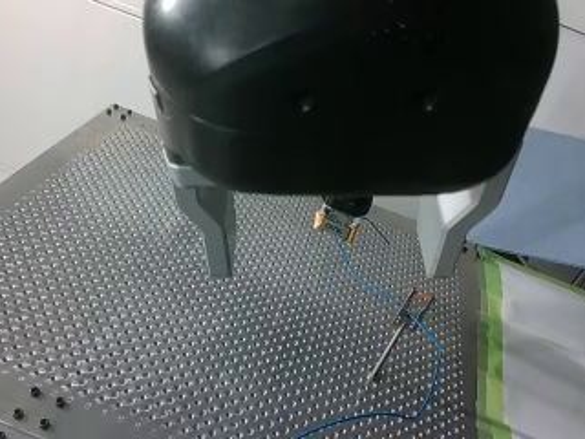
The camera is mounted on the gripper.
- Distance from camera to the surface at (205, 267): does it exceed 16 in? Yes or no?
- yes
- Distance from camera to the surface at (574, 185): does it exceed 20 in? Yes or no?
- yes
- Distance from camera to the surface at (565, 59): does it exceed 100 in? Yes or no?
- no
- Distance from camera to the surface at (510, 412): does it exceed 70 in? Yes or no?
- no
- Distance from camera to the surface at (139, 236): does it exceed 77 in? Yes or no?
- no
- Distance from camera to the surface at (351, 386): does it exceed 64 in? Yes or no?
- no
